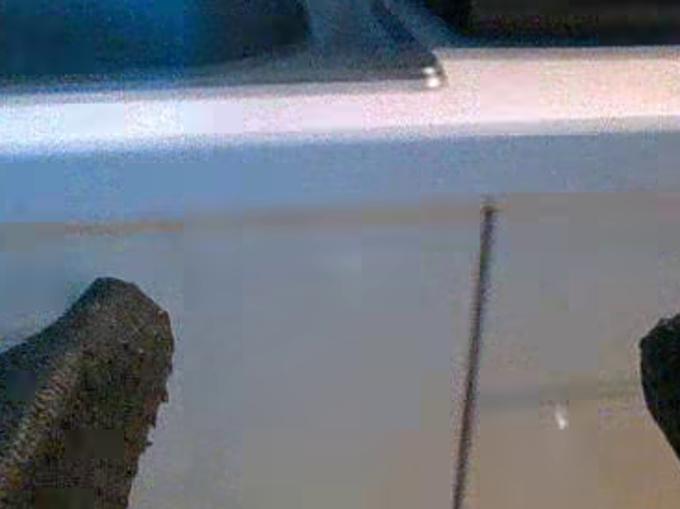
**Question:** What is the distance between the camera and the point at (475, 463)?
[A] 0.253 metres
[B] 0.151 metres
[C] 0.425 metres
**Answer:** [C] 0.425 metres

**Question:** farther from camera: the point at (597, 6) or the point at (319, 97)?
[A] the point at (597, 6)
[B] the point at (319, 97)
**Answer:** [A] the point at (597, 6)

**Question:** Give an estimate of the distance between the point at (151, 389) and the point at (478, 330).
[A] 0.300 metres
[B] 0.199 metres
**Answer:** [A] 0.300 metres

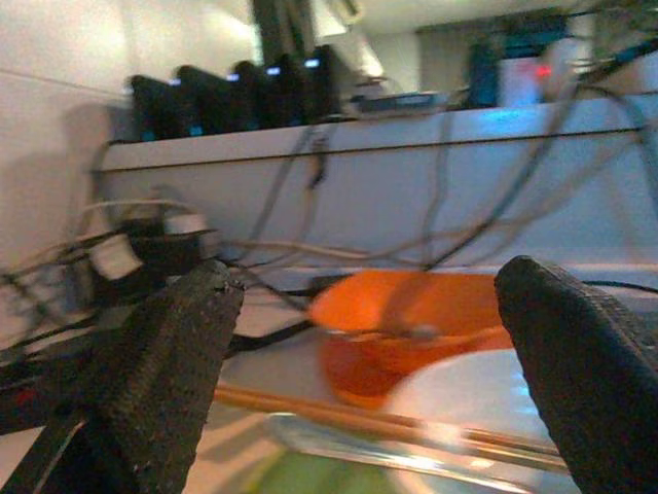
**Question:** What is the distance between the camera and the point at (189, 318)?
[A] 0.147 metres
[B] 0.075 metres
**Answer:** [B] 0.075 metres

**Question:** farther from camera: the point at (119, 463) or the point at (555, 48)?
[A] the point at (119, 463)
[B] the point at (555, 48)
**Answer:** [B] the point at (555, 48)

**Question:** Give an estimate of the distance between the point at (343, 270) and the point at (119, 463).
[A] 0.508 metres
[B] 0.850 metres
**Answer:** [A] 0.508 metres

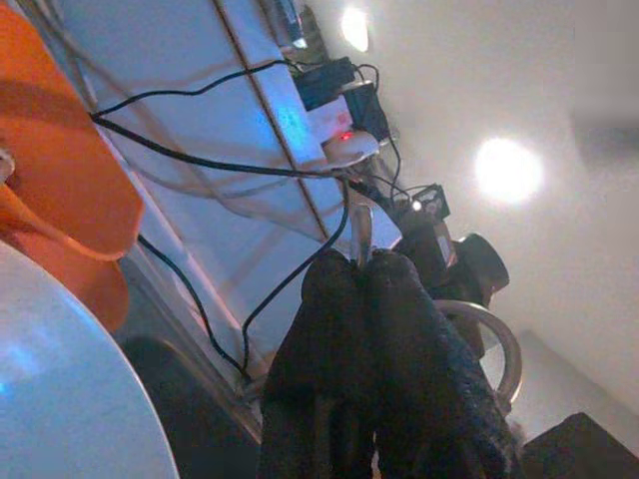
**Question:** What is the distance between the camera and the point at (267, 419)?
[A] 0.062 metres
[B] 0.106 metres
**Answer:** [A] 0.062 metres

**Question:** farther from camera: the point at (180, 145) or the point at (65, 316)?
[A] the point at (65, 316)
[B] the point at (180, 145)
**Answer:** [B] the point at (180, 145)

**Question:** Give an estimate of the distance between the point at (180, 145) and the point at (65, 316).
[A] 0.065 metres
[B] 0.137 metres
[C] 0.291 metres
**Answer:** [C] 0.291 metres

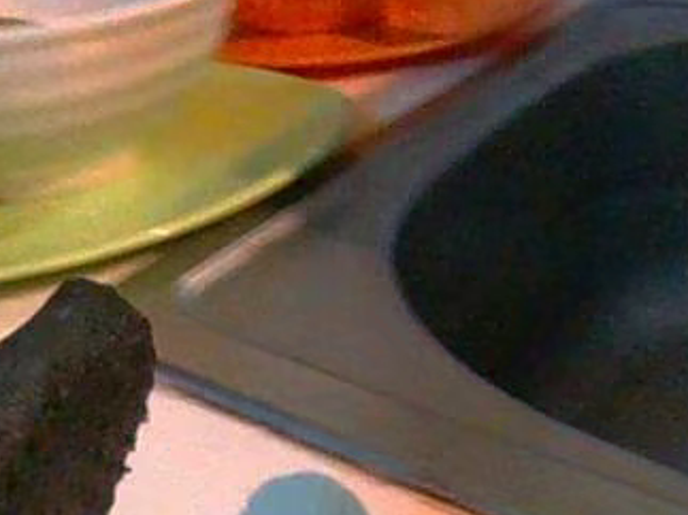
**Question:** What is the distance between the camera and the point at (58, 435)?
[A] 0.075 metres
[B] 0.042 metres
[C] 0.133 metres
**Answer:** [A] 0.075 metres

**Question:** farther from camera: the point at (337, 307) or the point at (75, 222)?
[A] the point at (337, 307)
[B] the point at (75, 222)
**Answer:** [B] the point at (75, 222)

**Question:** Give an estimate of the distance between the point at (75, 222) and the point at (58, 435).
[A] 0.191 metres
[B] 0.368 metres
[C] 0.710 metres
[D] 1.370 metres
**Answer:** [A] 0.191 metres

